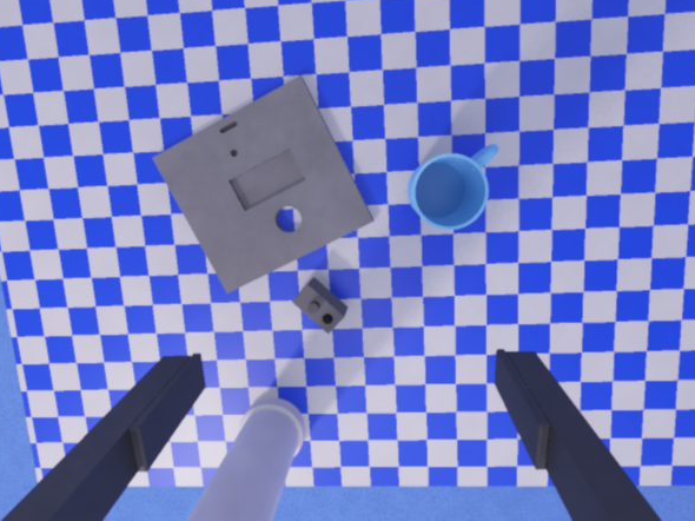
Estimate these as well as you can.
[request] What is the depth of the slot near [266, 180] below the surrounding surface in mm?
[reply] about 8 millimeters
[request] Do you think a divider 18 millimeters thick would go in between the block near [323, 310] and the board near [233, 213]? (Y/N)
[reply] Y
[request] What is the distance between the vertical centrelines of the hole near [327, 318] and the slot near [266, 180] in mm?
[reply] about 188 millimeters
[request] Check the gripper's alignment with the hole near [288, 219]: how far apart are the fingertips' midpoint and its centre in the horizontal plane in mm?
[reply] about 117 millimeters
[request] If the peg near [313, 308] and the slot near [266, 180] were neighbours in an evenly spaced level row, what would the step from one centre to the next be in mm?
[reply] about 167 millimeters
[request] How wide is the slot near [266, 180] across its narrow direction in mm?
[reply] about 43 millimeters
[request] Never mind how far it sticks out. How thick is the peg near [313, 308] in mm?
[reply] about 13 millimeters
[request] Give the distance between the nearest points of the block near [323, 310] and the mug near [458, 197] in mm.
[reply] about 154 millimeters
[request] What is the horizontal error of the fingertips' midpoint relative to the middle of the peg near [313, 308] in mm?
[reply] about 124 millimeters
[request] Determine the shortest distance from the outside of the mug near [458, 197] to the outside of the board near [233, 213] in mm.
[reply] about 51 millimeters
